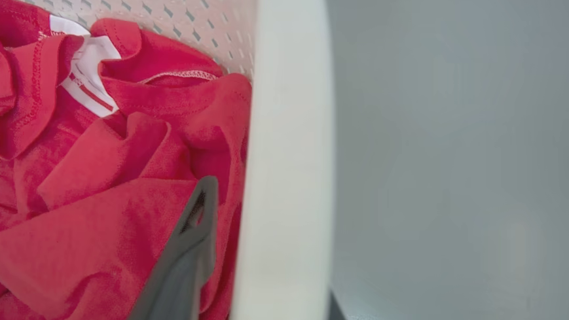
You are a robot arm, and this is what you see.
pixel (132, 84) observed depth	4.9 in.
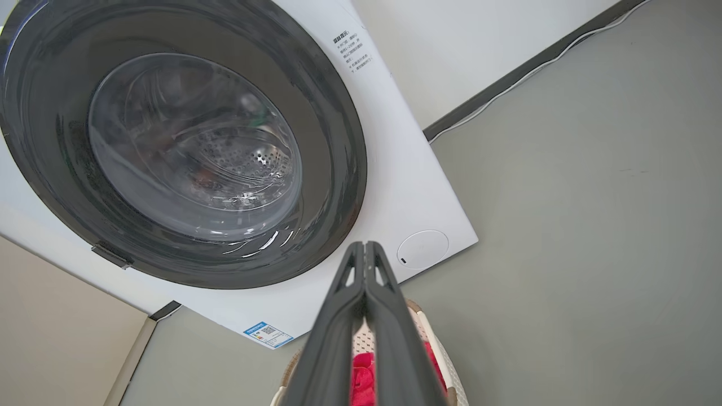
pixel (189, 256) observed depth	18.9 in.
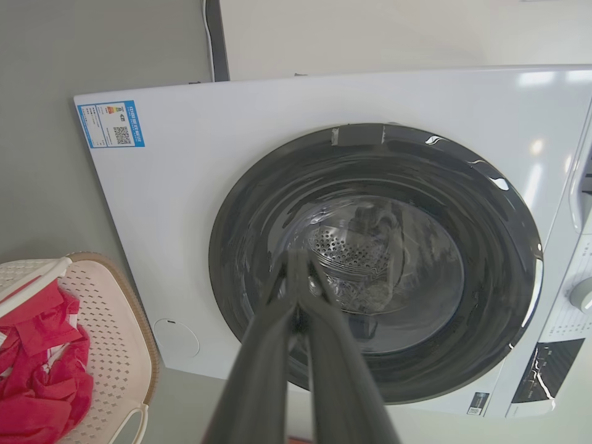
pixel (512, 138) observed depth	13.6 in.
